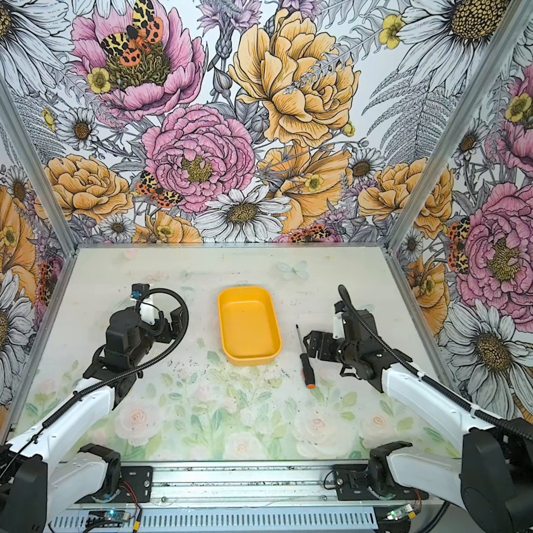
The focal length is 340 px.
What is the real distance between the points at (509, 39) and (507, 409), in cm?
84.6
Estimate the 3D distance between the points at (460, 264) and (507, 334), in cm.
22.3
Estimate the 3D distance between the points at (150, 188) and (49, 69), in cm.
39.7
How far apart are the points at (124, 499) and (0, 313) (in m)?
0.55
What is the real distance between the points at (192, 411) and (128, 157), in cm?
74.8
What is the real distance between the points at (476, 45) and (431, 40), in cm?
11.3
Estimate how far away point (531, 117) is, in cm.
72.6
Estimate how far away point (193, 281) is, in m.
1.14
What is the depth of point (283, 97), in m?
0.89
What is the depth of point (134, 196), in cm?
111.8
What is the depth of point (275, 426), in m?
0.84
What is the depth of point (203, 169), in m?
1.04
